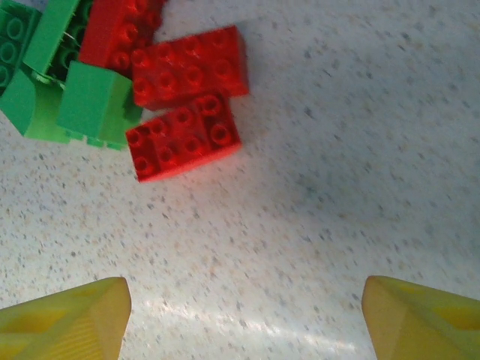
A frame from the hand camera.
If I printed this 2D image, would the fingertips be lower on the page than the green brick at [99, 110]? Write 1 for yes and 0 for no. 1
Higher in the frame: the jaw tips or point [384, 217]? point [384, 217]
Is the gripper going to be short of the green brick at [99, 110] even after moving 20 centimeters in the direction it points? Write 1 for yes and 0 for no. 0
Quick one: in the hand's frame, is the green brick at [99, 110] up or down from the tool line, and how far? up 3.7 centimeters
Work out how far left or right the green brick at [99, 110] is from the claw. left 7.9 centimeters
